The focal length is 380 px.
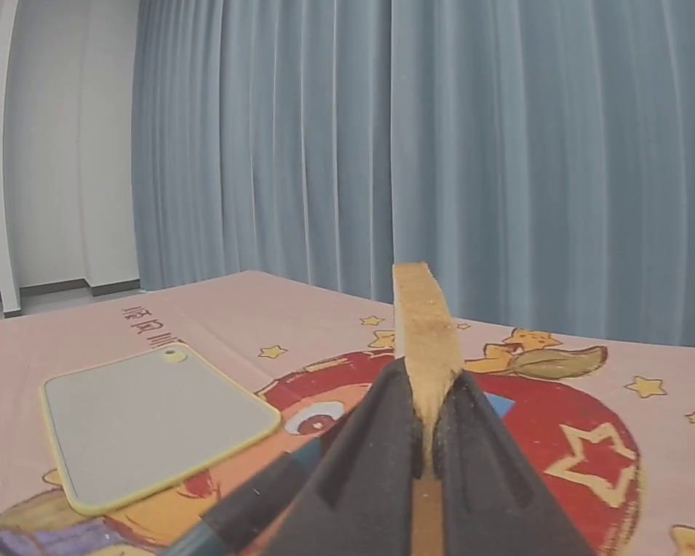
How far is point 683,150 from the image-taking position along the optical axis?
1.894 ft

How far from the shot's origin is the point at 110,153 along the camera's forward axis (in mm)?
3118

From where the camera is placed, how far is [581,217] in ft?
2.635

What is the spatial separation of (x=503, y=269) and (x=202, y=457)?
92.9cm

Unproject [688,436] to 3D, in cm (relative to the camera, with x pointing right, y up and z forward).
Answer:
(26.0, -15.0, 23.0)

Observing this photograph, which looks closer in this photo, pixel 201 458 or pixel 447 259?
pixel 201 458

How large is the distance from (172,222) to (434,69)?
2.196 meters

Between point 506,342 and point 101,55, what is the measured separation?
399.2 cm

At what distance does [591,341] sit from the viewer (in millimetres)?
419

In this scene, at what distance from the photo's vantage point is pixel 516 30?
2.485ft

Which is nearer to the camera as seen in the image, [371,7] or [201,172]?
[371,7]

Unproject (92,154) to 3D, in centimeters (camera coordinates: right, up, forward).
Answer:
(-234.0, 94.7, 304.9)

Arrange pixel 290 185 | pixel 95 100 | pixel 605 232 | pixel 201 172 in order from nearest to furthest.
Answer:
pixel 605 232 → pixel 290 185 → pixel 201 172 → pixel 95 100

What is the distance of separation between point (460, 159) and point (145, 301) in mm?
840

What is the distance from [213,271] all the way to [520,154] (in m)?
1.880

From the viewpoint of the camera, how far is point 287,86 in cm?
148.0

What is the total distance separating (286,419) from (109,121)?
3.713 metres

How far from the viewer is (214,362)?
486 mm

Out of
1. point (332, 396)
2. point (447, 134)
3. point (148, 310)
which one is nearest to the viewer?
point (332, 396)

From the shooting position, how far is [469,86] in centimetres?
92.2

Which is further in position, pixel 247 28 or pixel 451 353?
pixel 247 28

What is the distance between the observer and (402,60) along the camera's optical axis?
39.86 inches

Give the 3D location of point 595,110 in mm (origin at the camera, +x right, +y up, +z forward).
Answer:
(572, 369, 690)
